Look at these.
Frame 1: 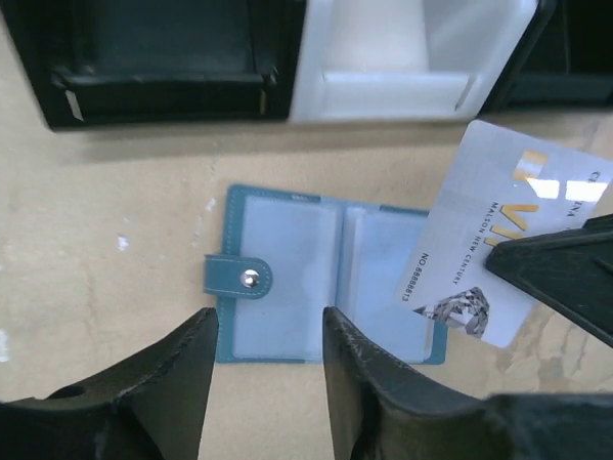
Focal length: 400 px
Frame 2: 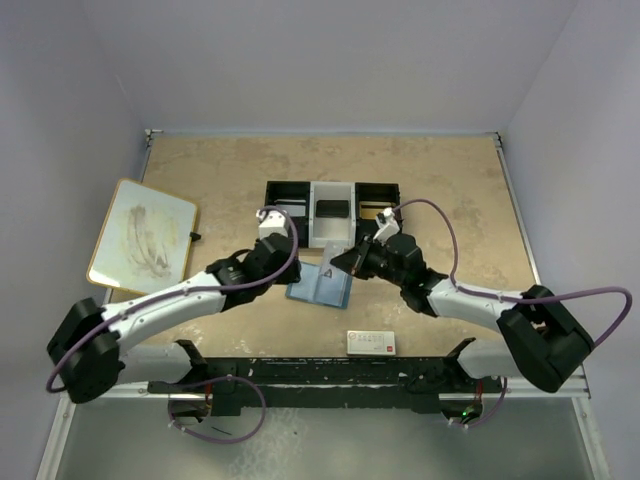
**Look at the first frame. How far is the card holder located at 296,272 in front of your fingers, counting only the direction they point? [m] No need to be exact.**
0.08

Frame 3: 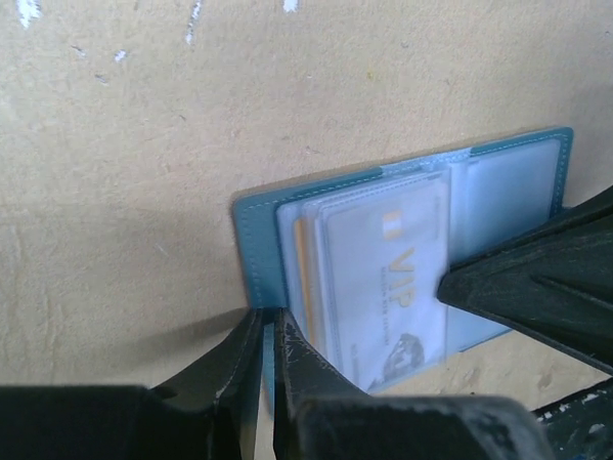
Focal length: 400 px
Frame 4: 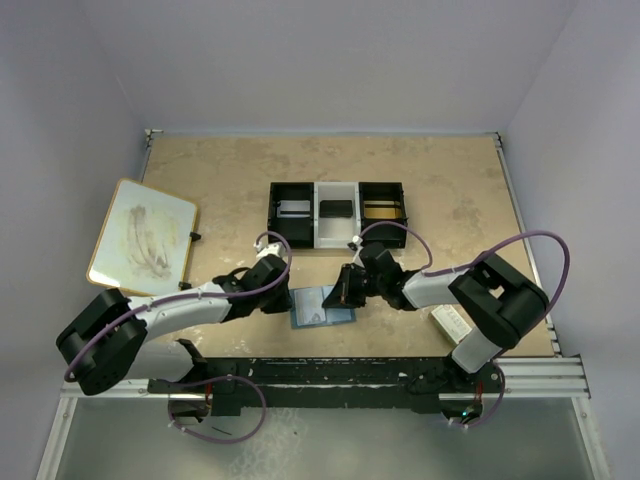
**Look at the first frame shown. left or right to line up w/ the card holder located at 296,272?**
right

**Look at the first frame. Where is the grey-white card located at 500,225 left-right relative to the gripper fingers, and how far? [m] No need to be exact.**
right by 0.09

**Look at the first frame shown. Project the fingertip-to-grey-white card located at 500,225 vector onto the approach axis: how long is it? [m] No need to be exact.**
0.03

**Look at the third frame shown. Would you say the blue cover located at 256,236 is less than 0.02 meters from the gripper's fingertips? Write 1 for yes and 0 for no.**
0

